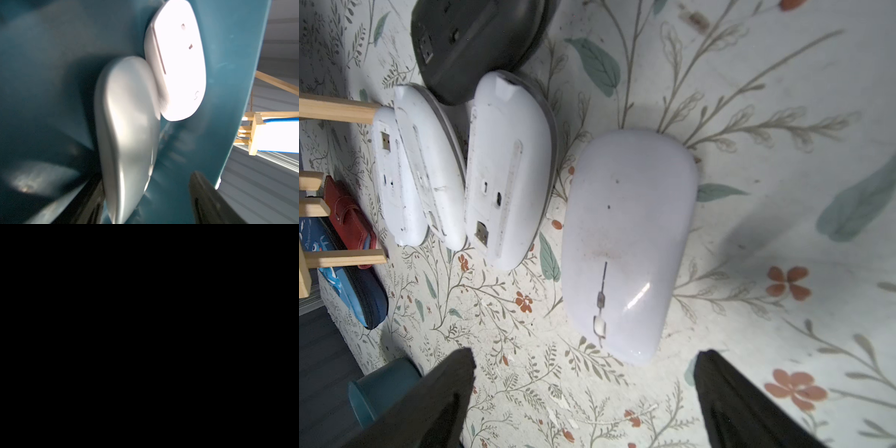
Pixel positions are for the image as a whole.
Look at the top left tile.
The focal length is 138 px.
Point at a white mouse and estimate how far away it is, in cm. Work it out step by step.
Position in the image: (179, 63)
Edges: (164, 4), (187, 117)
Span in the image = √((187 − 164)² + (117 − 4)²) = 115 px
Actual span ≈ 8.4 cm
Distance from the camera = focal length × actual span / span in the image = 138 × 8.4 / 115 = 10.1 cm
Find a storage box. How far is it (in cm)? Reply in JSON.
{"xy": [34, 85], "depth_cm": 6.1}
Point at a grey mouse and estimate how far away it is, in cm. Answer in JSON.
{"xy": [126, 127], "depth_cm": 7.6}
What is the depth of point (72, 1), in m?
0.063
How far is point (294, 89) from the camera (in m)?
0.328
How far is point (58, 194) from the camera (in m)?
0.082
